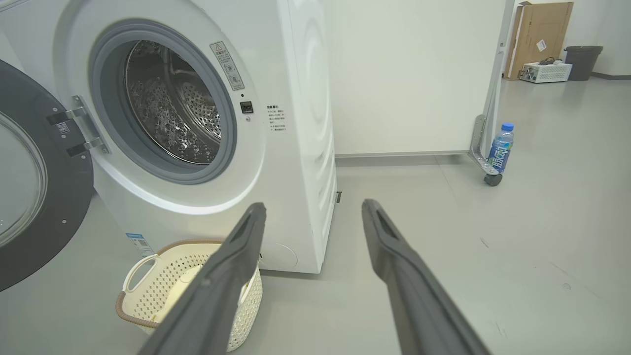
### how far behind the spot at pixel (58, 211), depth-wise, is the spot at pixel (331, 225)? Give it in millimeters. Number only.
350

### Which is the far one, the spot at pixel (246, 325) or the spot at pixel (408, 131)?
spot at pixel (408, 131)

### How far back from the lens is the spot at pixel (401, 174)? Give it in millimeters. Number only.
1077

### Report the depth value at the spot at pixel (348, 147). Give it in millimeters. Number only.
1125

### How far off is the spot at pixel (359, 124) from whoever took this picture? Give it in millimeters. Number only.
1065

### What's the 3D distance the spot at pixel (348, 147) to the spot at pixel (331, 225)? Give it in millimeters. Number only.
424

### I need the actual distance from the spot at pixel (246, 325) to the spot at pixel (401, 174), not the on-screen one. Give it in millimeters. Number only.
835

